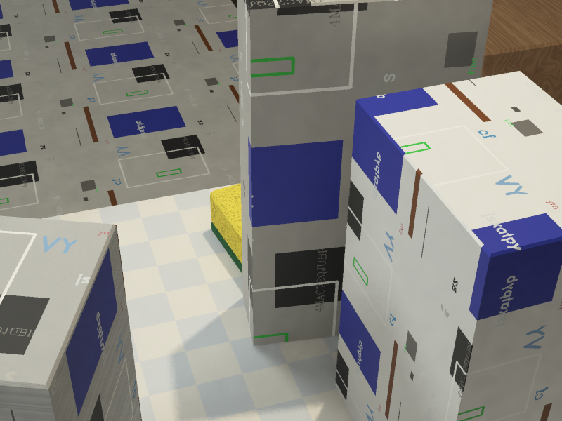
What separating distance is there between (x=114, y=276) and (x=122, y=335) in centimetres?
2.4

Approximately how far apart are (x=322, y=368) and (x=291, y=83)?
14.9cm

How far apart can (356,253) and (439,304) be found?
0.228ft

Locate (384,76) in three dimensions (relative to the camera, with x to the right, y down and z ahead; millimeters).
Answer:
(42, -55, 355)

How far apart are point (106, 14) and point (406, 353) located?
2504mm

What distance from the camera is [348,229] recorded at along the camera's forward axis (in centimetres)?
35.7

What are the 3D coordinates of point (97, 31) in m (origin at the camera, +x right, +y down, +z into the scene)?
(-0.543, -0.530, 2.576)

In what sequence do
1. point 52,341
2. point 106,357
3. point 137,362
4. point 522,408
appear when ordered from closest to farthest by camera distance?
point 52,341 → point 106,357 → point 522,408 → point 137,362

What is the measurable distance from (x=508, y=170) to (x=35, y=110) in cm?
206.0

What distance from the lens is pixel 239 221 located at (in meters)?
0.471

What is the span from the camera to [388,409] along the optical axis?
0.354 m

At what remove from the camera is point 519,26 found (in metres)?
1.194

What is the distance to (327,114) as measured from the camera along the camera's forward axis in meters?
0.361

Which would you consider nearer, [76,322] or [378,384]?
[76,322]

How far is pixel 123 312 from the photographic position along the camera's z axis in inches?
10.43

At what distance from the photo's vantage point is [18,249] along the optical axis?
23.9 centimetres

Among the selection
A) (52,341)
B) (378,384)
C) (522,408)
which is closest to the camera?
(52,341)

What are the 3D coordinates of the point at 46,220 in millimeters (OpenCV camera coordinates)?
(-67, 3, 250)

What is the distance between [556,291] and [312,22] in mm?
138

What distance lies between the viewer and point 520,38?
116.3 centimetres

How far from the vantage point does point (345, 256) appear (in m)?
0.366

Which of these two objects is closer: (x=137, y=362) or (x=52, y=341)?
(x=52, y=341)
